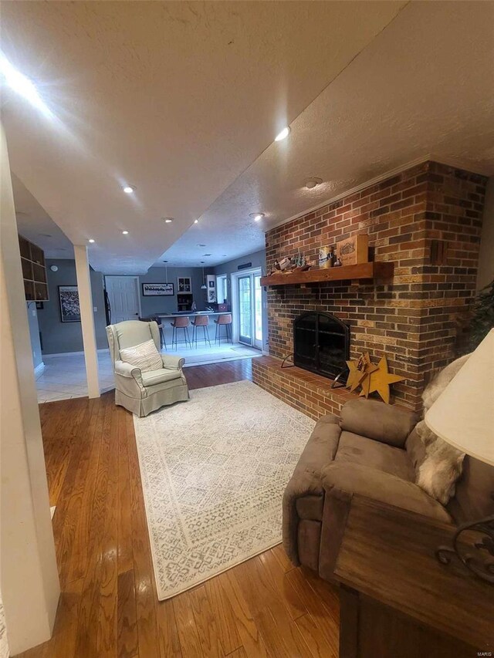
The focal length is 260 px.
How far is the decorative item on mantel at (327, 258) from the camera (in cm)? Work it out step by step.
Endpoints: (326, 246), (326, 268)
True size ≈ 24.0 cm
Apparent size = 268 - 246 = 22 px
Distance = focal length · true size / apparent size = 260 · 24.0 / 22 = 283.6 cm
